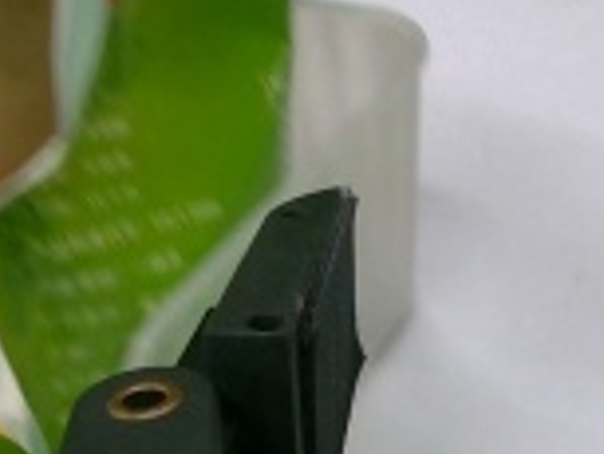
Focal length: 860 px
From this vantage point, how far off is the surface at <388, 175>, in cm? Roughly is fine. Roughly 22 cm
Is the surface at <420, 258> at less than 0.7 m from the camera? Yes
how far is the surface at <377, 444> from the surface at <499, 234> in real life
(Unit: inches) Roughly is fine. Roughly 4 in
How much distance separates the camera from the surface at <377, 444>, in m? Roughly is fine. Roughly 0.23 m
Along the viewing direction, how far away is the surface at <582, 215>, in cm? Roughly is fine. Roughly 29 cm
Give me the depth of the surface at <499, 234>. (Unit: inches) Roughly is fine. Roughly 11 in
